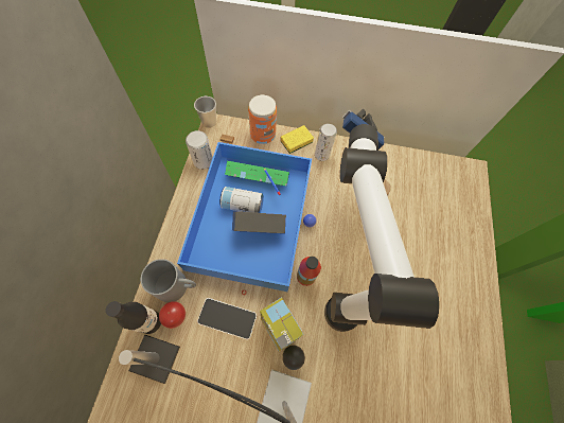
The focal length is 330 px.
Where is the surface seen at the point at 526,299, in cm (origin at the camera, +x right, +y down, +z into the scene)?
(134.5, 48.3, 183.5)

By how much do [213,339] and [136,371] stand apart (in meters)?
0.196

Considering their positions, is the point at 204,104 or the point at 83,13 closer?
the point at 83,13

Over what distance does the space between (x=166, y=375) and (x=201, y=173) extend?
1.928 ft

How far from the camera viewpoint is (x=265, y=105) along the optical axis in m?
1.000

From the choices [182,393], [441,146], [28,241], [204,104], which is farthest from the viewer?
[441,146]

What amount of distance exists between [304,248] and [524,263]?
1254 mm

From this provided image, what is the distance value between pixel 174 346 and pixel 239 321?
0.171 m

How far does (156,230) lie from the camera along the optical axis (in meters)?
1.663

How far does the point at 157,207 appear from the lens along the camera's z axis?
5.318 feet

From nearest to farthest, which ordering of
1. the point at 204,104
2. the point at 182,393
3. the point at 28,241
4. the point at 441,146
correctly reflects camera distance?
the point at 182,393 → the point at 28,241 → the point at 204,104 → the point at 441,146

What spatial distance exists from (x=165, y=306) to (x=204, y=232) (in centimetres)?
23.8

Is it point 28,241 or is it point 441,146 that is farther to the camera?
point 441,146

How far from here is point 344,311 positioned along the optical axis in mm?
747

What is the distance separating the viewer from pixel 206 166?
1052 millimetres

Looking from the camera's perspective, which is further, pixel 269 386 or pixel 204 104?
pixel 204 104

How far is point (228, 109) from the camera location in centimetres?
131.4

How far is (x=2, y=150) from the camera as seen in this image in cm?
73.1

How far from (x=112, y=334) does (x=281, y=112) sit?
1190 millimetres

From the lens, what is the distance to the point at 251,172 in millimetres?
1013

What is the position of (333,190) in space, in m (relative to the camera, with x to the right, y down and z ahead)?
(0.164, -0.069, 1.052)

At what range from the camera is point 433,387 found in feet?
2.718

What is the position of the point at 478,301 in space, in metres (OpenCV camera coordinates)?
(0.546, 0.250, 0.923)
